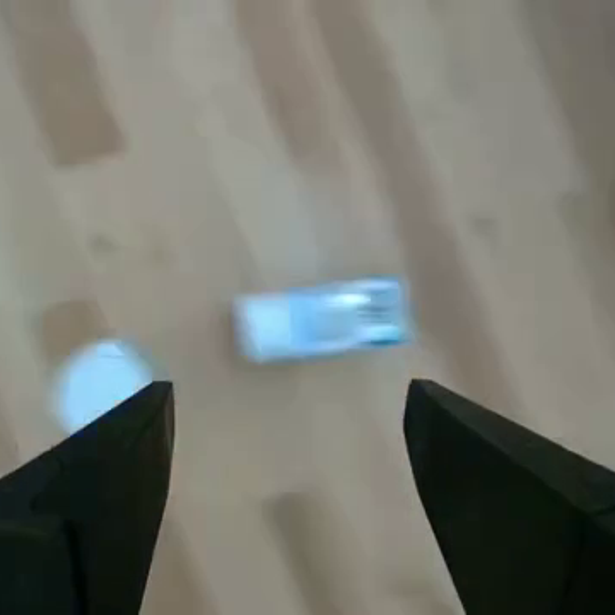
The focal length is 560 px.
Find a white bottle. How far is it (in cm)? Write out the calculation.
Position in the image: (323, 320)
Endpoints: (317, 284), (327, 353)
Span in the image = sqrt((327 - 317)^2 + (353 - 284)^2) = 70 px
Actual span ≈ 3.6 cm
Depth = focal length * actual span / span in the image = 560 * 3.6 / 70 = 28.8 cm
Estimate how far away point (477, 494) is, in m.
0.08
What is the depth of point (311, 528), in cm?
32.8
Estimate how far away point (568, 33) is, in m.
0.35
